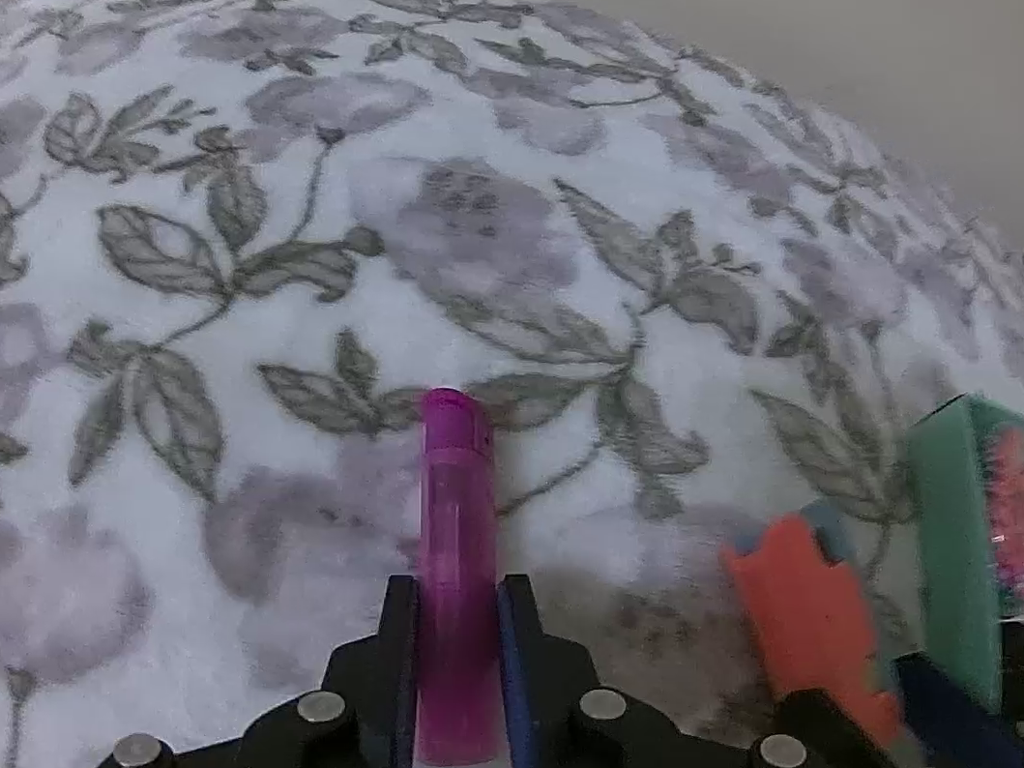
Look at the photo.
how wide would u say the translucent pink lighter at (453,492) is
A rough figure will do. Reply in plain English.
It's about 16 mm across.

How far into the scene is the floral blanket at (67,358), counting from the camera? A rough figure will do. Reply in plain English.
About 141 mm.

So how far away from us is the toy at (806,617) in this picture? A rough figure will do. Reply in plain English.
About 118 mm from the camera.

